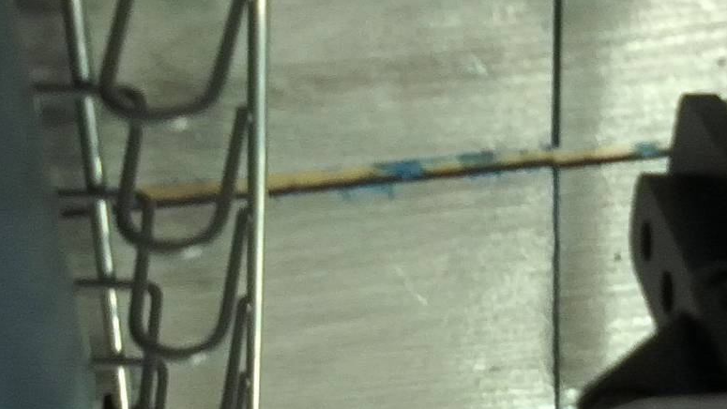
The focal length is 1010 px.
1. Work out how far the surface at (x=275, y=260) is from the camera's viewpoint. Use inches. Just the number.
10.3
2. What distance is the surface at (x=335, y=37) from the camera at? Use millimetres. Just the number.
220
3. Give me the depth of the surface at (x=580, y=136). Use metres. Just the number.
0.240
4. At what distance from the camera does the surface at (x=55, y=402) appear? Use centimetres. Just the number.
19.8
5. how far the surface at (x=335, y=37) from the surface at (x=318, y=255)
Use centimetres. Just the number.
6.5
